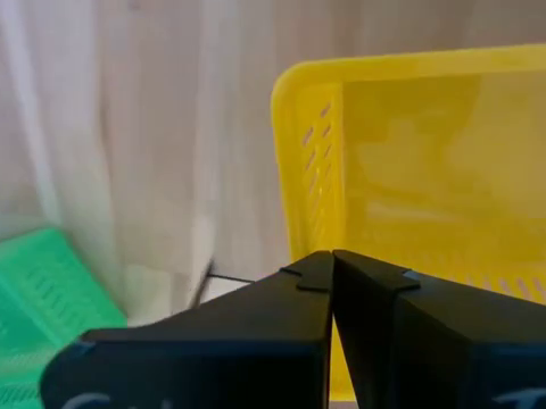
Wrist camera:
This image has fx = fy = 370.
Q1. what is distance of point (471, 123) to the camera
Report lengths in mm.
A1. 158 mm

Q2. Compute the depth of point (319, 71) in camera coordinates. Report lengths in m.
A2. 0.092 m

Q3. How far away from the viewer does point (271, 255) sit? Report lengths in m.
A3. 0.221 m

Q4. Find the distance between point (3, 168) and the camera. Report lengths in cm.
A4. 21.2 cm

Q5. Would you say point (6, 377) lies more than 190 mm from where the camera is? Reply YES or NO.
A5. YES

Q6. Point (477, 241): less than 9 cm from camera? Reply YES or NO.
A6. NO

